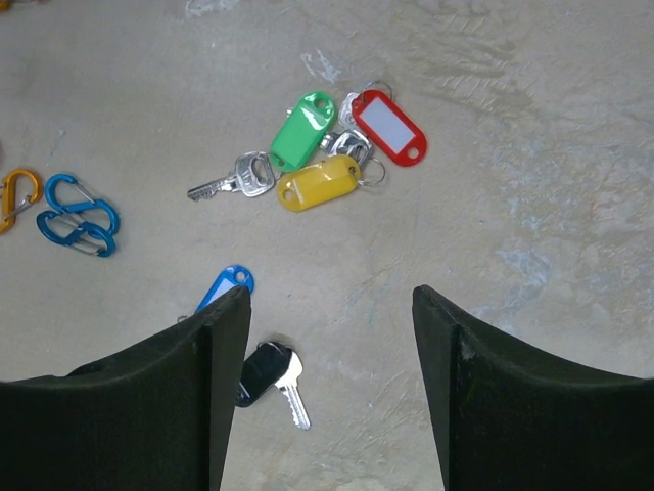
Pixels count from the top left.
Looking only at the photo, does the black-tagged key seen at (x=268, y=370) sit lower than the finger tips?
Yep.
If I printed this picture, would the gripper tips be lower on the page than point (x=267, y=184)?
Yep.
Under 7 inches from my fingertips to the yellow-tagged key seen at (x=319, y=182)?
Yep.
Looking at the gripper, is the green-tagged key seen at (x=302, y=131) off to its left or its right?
Left.
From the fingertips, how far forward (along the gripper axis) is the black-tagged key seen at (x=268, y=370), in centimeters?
1 centimeter.
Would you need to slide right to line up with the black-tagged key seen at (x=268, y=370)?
Nope.
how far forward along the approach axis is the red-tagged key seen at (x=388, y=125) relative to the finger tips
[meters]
0.11 meters.
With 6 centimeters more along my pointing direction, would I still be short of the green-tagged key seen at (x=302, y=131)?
Yep.
